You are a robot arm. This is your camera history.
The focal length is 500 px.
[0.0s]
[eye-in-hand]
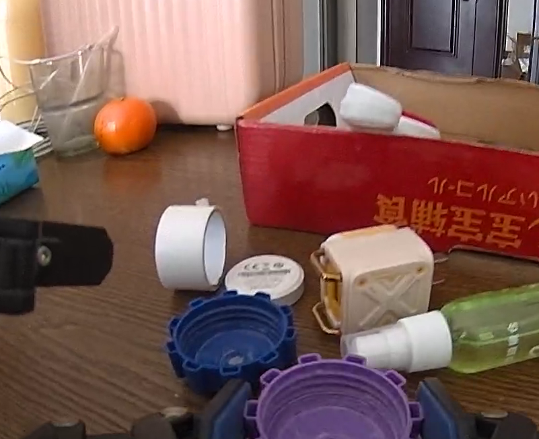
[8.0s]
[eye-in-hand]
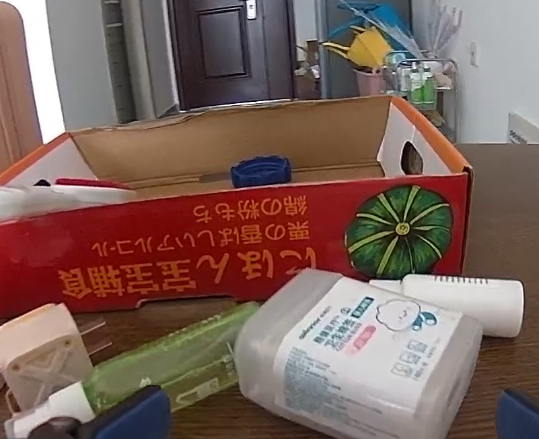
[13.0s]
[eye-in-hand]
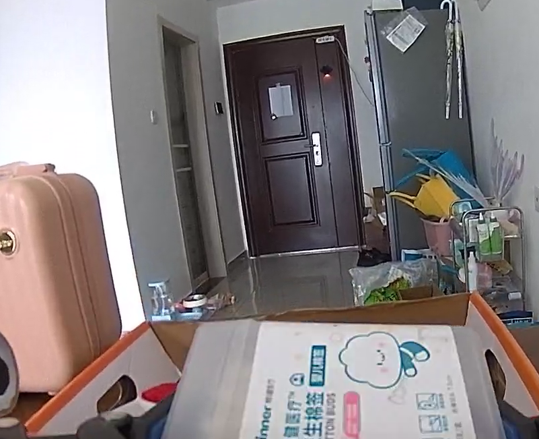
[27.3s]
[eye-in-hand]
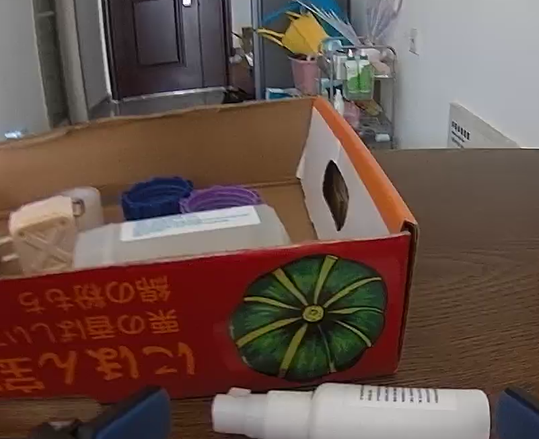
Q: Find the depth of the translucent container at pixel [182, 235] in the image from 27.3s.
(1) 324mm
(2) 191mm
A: (2)
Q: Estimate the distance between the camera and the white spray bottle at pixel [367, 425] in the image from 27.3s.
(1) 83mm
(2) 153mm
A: (2)
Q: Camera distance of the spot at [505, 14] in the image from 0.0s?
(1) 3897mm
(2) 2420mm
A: (1)
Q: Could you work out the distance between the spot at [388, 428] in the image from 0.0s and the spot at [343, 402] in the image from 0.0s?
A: 16mm.
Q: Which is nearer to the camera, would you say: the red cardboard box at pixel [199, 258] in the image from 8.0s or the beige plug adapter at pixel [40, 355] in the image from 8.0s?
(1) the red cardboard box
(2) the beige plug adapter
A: (2)
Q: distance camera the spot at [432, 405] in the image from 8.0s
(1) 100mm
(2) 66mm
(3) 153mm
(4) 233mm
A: (3)
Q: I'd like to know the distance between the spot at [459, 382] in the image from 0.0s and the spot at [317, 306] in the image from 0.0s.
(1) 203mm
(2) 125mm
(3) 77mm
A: (3)
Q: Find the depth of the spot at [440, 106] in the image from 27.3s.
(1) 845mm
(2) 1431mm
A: (2)
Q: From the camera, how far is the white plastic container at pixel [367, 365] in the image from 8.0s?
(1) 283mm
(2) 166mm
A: (2)
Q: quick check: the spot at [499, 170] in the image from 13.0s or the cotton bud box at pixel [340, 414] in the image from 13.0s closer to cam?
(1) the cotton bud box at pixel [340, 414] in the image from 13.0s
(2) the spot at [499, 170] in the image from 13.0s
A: (1)
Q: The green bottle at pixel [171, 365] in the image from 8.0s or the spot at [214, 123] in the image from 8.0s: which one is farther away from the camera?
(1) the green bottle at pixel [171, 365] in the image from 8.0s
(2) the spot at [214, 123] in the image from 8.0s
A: (2)
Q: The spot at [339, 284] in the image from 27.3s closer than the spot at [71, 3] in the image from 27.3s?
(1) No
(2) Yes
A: (2)
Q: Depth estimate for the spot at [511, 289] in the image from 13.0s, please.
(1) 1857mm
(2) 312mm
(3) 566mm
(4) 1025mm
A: (1)
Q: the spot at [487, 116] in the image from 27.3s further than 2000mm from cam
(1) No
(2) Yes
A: (1)
